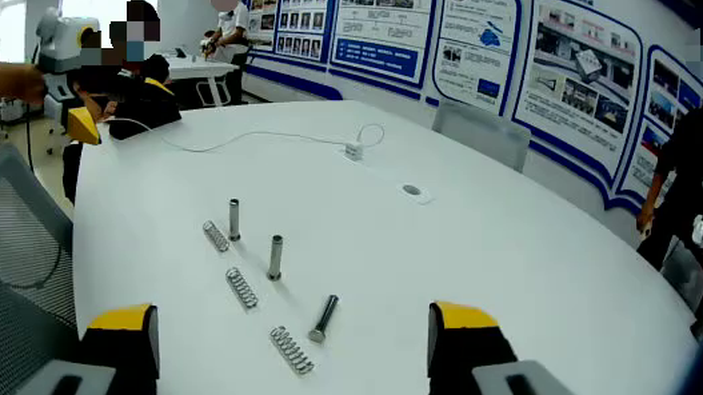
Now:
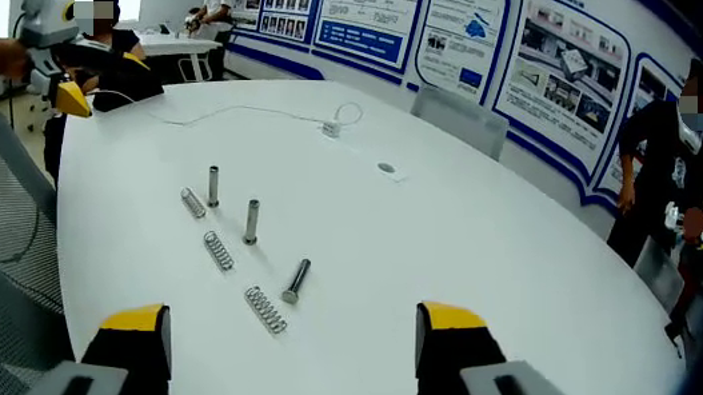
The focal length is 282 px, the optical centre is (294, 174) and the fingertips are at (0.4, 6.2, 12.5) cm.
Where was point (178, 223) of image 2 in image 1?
[200, 257]
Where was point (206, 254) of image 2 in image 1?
[229, 291]
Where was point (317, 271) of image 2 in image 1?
[344, 305]
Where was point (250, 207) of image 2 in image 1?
[273, 243]
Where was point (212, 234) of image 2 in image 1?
[235, 270]
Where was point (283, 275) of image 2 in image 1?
[309, 313]
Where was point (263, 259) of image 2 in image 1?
[288, 295]
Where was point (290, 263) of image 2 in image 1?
[316, 300]
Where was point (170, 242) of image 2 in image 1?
[192, 277]
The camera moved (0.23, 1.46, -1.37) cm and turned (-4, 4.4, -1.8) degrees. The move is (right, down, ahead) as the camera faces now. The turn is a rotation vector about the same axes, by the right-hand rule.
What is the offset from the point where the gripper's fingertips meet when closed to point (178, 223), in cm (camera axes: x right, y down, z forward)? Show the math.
Same point in image 1: (200, 257)
Lens distortion: too large to triangulate
Depth ≈ 32.8 cm
Right of the camera ≈ -14.6 cm
Down from the camera ≈ 6.1 cm
From the fingertips = (right, down, depth) - fingertips = (-14.6, 6.1, 32.8) - (0.4, 6.2, 12.5) = (-15.0, -0.1, 20.3) cm
Would closing now pinch that exact spot? no
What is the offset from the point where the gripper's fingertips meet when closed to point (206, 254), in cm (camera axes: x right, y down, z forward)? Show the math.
Same point in image 1: (229, 291)
Lens distortion: too large to triangulate
Depth ≈ 29.7 cm
Right of the camera ≈ -9.9 cm
Down from the camera ≈ 8.9 cm
From the fingertips = (right, down, depth) - fingertips = (-9.9, 8.9, 29.7) - (0.4, 6.2, 12.5) = (-10.3, 2.7, 17.2) cm
Would closing now pinch that exact spot? no
